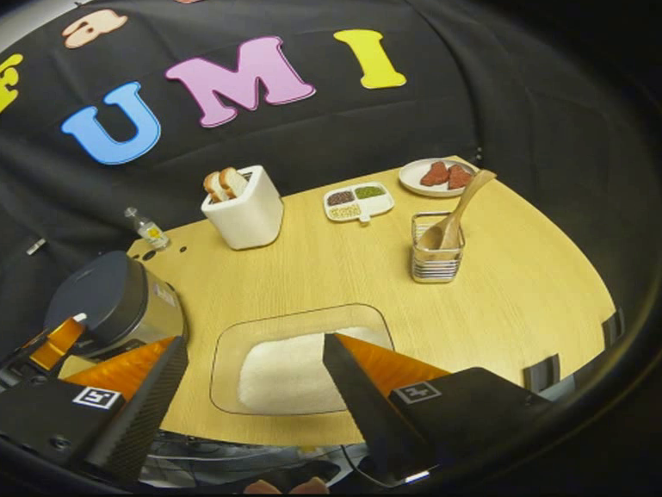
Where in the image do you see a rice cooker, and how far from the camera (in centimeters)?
116,307, 27.1 cm

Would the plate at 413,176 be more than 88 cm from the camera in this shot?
No

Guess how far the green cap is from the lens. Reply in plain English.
I can't spot any green cap.

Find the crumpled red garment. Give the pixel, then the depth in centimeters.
The camera can't see the crumpled red garment from here.

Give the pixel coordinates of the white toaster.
244,209

